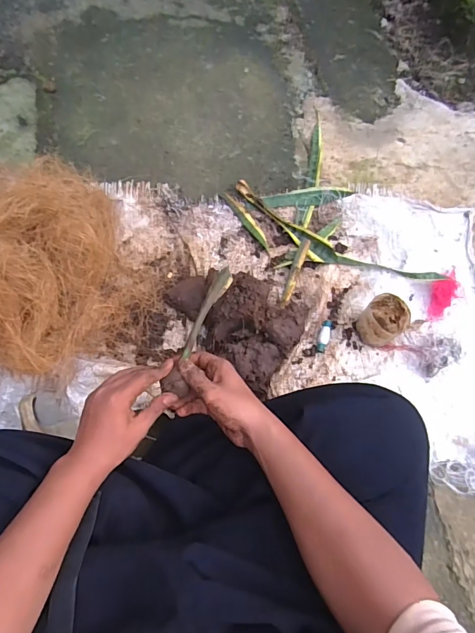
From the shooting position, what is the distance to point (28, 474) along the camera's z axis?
429mm

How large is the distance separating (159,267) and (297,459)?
45.0 centimetres

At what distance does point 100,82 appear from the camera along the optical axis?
0.900 m

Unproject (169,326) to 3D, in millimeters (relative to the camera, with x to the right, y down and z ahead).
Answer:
(-120, 17, 713)

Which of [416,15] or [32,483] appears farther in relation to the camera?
[416,15]

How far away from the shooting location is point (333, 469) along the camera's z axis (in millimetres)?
456

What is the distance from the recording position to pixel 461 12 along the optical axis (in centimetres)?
92.1

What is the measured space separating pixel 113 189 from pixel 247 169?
27.2cm

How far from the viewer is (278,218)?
0.779m

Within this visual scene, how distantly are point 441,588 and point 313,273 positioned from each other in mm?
543

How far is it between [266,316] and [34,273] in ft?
1.170

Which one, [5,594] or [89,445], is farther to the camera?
[89,445]

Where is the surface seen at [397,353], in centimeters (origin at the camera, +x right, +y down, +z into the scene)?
(28.3, 6.6, 71.4)

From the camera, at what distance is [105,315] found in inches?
24.54

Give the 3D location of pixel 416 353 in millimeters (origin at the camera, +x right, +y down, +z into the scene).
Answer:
(315, 65, 707)

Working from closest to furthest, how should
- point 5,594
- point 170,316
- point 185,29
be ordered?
point 5,594, point 170,316, point 185,29

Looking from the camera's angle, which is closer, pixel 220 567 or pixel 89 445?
pixel 220 567

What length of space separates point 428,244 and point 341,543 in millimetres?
605

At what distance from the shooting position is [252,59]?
92.8 cm

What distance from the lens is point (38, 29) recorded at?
938mm

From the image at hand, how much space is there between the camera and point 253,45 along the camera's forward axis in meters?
0.944

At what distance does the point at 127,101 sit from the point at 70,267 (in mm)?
457

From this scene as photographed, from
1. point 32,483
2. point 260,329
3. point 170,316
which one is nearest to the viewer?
point 32,483
